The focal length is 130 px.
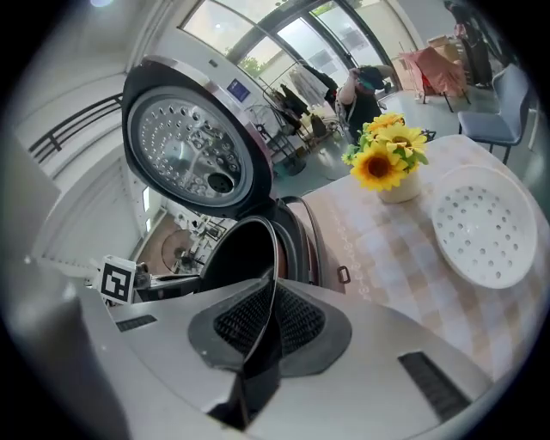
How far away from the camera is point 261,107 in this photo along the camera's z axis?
221.8cm

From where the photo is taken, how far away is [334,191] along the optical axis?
400 mm

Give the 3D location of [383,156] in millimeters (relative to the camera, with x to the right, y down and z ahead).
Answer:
(184, -104, 170)

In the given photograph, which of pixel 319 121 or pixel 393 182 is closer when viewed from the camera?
pixel 393 182

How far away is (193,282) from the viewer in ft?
0.735

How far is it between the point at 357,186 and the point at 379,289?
280 mm

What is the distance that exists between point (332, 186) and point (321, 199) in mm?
59

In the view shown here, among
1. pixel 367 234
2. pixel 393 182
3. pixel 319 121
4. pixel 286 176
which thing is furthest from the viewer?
pixel 286 176

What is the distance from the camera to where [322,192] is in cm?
44.2

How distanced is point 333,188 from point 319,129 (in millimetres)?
2505

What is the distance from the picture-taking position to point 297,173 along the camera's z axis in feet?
8.163

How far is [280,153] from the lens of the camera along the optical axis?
9.552 feet

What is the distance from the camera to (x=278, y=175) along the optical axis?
3.214m

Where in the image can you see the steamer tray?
[485, 226]

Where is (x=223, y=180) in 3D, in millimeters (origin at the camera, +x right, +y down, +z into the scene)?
(-87, -65, 210)

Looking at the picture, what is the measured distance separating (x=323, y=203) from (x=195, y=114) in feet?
1.299

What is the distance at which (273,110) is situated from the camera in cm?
219.9

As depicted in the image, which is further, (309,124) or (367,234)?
(309,124)
